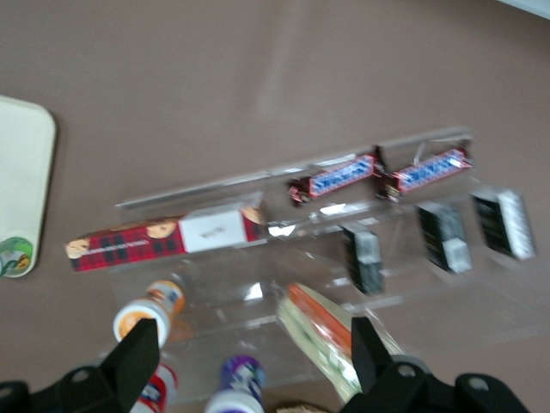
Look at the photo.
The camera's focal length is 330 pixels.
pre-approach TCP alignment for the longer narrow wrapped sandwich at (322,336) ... 5 centimetres right, 9 centimetres down.
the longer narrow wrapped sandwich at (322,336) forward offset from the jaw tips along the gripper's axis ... 15 centimetres.
